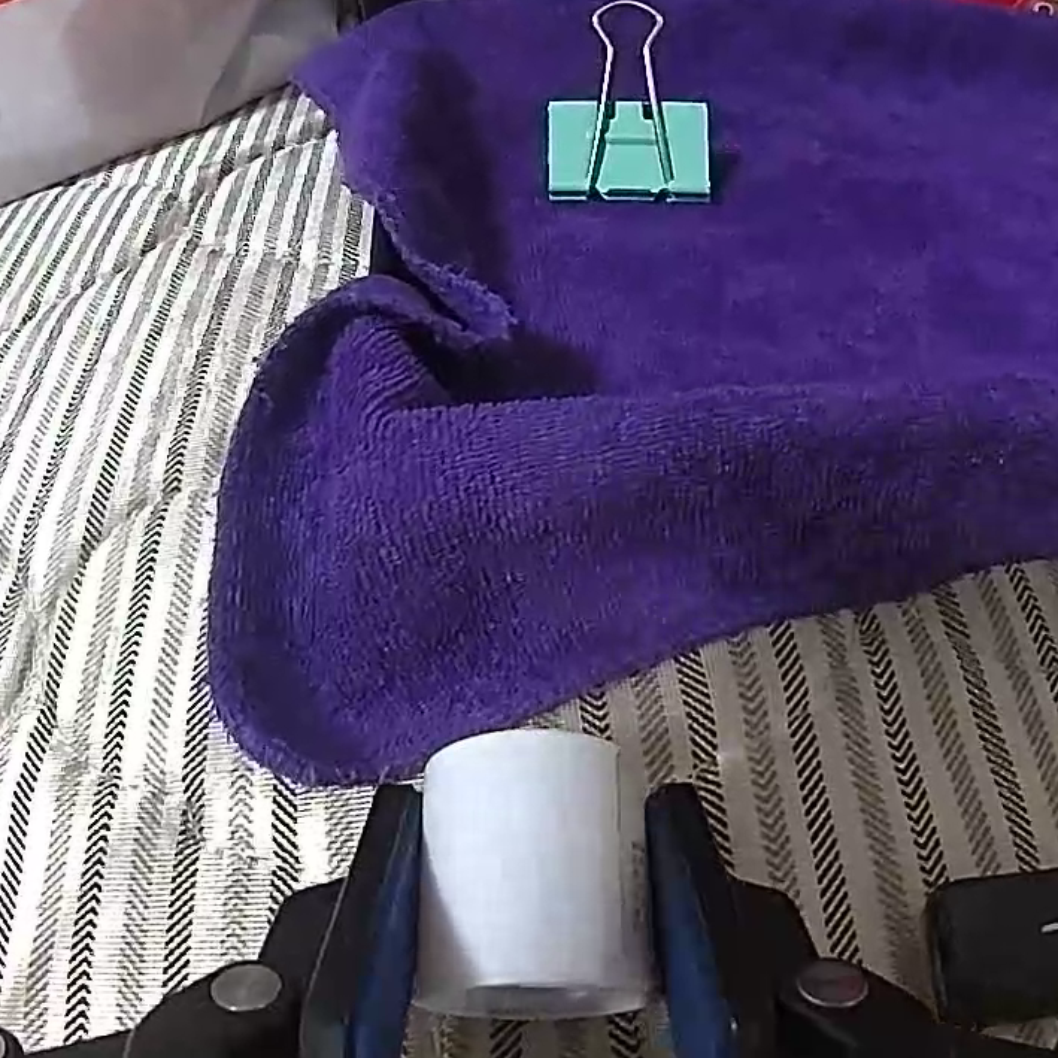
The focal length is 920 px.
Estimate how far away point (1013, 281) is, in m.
0.194
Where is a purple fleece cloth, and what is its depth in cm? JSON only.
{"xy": [951, 327], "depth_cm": 18.2}
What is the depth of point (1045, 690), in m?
0.134
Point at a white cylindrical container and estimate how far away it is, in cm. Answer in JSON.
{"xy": [536, 846], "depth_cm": 9.8}
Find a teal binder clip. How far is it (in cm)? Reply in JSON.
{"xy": [636, 152], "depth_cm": 21.3}
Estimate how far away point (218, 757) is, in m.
0.137
